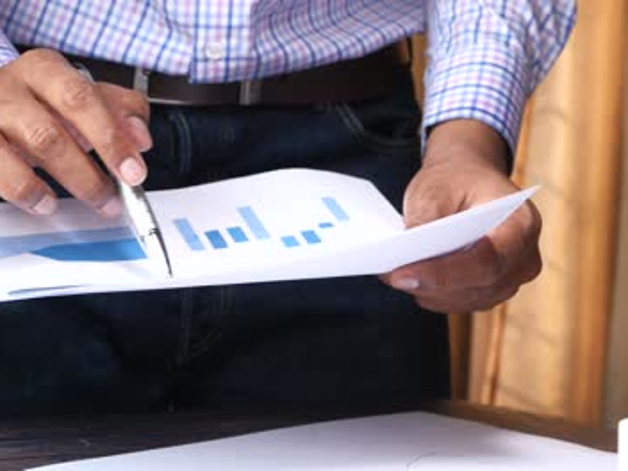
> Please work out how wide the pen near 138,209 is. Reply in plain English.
Maybe 1.1 cm.
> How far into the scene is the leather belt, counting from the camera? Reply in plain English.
109.2 cm, roughly.
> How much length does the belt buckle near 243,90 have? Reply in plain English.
About 6.6 cm, I think.
